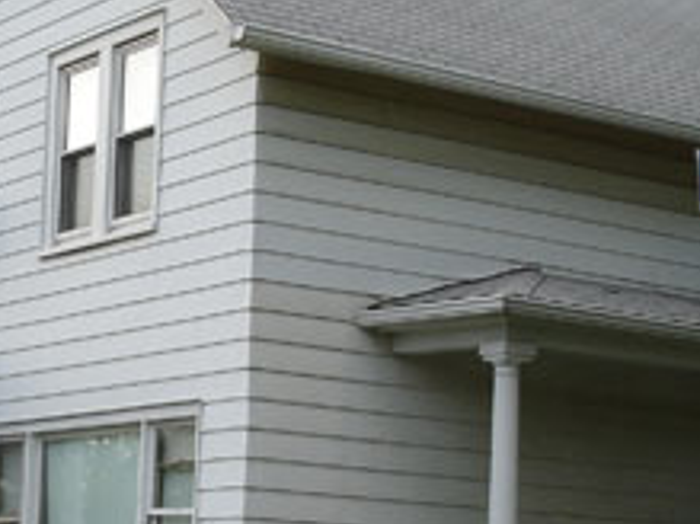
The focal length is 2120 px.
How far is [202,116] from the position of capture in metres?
15.3

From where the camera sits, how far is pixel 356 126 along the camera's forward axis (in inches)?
594

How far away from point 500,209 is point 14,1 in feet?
15.7

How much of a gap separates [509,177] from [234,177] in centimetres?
227

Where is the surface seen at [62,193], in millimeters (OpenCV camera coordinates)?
(-2311, -558, 16970)

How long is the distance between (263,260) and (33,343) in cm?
312

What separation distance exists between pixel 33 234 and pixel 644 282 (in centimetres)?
483

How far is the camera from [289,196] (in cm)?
1468

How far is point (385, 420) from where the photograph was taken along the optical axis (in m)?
14.8

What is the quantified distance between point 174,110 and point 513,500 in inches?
157

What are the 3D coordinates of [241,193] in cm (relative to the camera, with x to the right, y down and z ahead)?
(-75, -48, 1465)

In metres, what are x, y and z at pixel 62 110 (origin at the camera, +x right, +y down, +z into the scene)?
(-2.32, -1.23, 17.08)

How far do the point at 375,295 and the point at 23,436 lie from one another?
3578 millimetres

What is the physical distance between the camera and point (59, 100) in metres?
17.1

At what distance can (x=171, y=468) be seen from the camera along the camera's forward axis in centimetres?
1524

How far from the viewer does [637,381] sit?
51.0ft

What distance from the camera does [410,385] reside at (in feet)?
49.1

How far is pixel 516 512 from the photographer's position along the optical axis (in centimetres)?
1415
